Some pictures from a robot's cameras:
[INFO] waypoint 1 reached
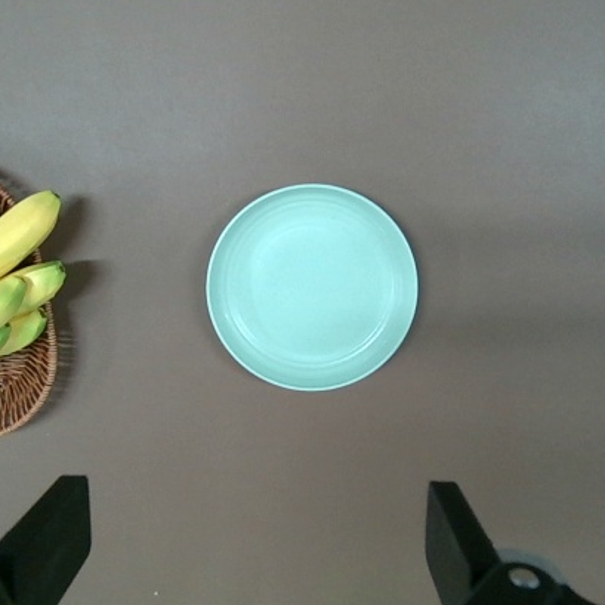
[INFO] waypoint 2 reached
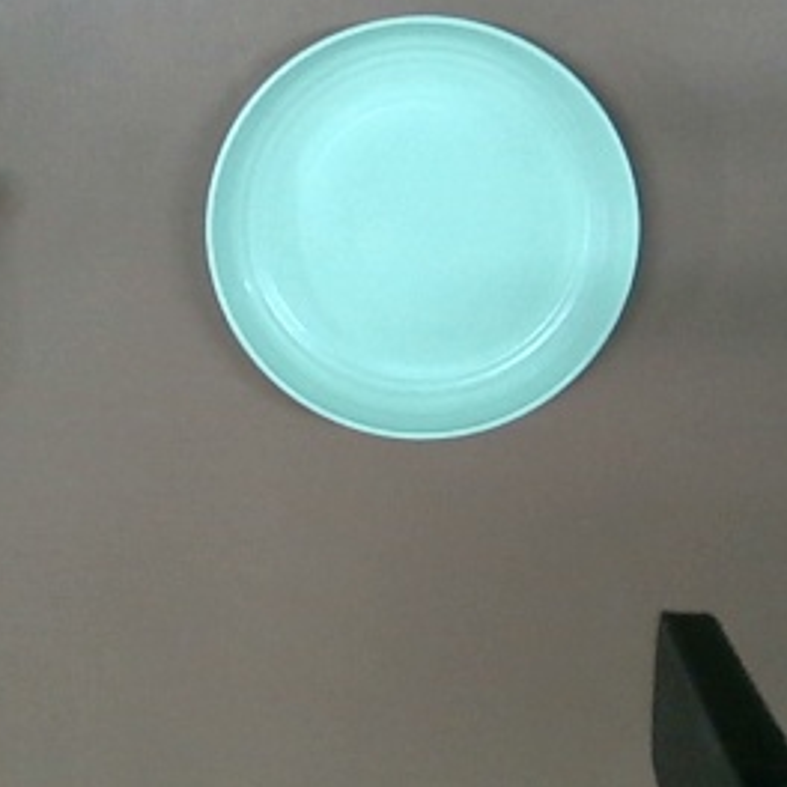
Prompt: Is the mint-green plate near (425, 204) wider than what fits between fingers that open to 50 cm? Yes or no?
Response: No

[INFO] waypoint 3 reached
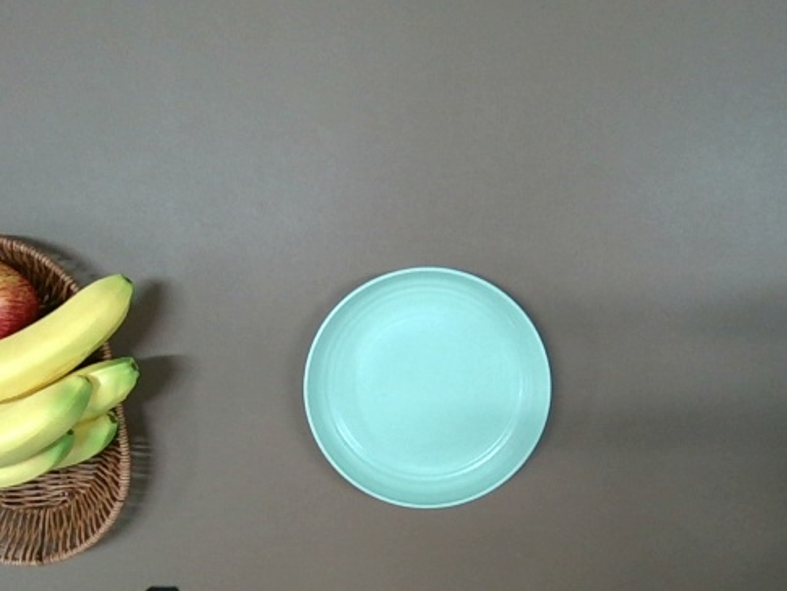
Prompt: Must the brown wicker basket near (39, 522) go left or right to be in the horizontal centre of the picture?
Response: Right

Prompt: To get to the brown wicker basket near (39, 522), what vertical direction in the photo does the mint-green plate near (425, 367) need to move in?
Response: Down

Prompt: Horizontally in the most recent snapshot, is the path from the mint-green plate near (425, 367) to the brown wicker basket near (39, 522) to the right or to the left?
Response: Left

